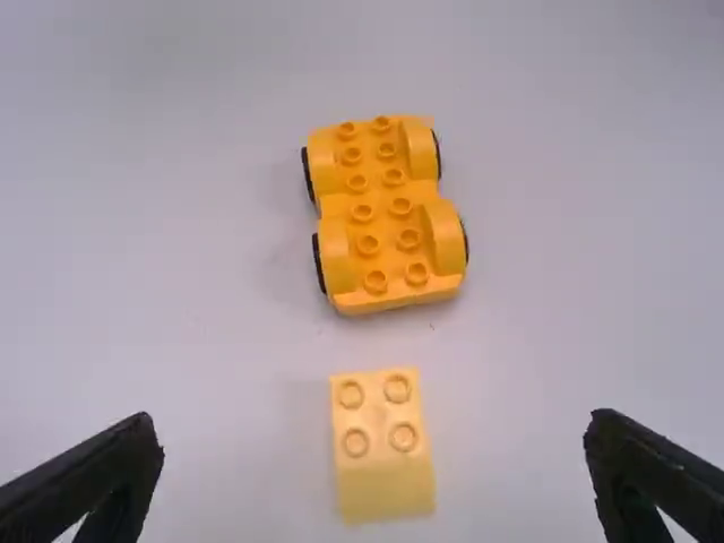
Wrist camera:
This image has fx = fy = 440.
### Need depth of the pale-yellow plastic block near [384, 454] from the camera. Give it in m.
0.15

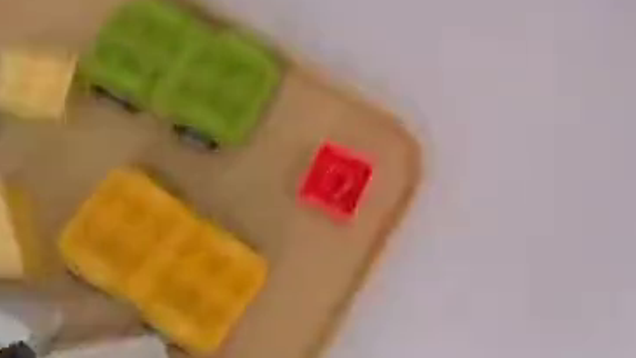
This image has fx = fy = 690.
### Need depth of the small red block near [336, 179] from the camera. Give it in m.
0.37

